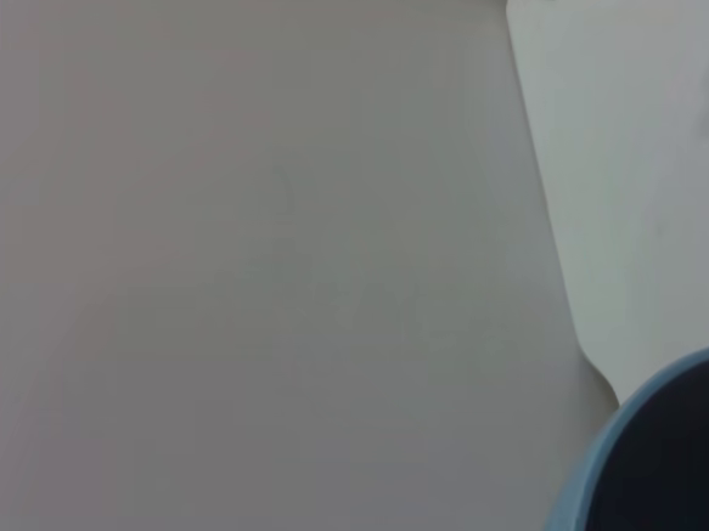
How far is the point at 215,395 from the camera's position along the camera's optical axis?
1.334ft

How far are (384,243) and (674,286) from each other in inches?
7.20

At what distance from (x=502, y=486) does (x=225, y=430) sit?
0.564 feet

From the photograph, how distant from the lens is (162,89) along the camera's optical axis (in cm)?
49.9

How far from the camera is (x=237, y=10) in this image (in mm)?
570

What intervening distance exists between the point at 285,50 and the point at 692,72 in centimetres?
28.6

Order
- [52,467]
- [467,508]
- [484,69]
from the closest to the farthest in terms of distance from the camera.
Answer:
[52,467]
[467,508]
[484,69]

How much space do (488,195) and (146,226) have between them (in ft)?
0.882

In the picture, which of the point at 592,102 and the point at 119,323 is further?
the point at 592,102

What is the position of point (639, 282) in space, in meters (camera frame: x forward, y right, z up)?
(0.481, 0.182, -0.011)

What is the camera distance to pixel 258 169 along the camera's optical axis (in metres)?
0.500

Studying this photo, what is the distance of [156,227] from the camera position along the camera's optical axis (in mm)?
442

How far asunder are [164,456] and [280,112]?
0.264 metres

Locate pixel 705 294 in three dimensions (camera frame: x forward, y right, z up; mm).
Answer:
(428, 199, -17)

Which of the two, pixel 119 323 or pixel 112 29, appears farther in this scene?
pixel 112 29

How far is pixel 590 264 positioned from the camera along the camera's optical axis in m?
0.531

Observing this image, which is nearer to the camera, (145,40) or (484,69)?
(145,40)

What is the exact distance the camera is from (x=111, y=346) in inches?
15.56

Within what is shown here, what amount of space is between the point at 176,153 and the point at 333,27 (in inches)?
8.07

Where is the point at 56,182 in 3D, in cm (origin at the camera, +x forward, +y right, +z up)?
(43.0, -17.3, 4.8)

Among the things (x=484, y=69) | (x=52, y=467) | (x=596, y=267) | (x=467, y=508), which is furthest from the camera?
(x=484, y=69)

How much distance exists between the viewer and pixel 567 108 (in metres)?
0.591

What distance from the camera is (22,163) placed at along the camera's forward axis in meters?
0.428
